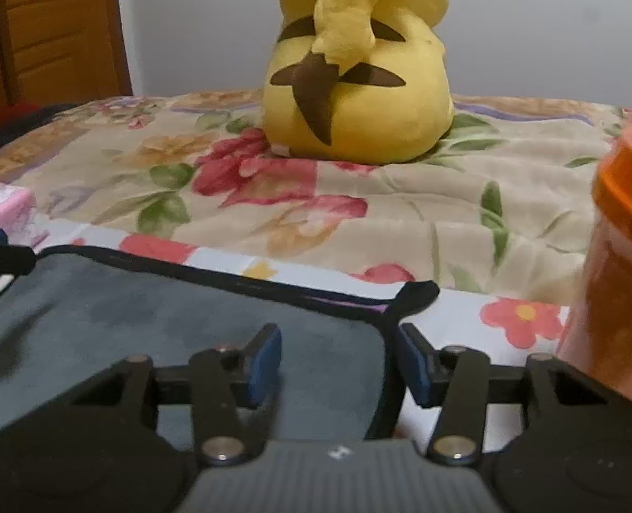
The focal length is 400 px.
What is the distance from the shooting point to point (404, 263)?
0.295 metres

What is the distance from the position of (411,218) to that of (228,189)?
0.200 metres

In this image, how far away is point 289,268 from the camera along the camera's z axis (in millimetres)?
269

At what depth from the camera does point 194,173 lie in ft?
1.478

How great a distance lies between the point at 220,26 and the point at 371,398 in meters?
1.618

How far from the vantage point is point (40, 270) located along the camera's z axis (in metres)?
0.266

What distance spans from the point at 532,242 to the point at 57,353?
1.161 feet

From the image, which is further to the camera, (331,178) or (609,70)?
(609,70)

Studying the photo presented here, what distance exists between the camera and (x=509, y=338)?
201mm

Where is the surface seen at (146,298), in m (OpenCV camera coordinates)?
(-0.109, 0.028, 0.237)

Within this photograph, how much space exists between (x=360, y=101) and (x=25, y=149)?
0.614m

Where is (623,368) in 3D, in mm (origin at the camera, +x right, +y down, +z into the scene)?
(101, 39, 98)

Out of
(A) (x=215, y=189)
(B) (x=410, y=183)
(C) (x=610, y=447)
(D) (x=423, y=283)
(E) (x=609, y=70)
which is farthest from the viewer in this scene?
(E) (x=609, y=70)

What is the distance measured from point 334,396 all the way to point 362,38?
0.332m

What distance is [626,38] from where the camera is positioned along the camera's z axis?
899 mm

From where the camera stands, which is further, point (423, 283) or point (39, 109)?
point (39, 109)

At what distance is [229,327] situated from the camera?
21.4 centimetres

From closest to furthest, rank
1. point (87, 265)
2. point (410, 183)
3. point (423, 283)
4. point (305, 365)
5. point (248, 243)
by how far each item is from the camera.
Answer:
point (305, 365) → point (423, 283) → point (87, 265) → point (248, 243) → point (410, 183)

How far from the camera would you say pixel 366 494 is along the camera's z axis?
0.154 feet

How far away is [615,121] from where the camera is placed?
0.504 m

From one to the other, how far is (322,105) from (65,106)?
764 mm

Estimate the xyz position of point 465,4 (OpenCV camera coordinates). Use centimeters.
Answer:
(49.6, -85.5, 107.2)

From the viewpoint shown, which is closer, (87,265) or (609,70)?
(87,265)
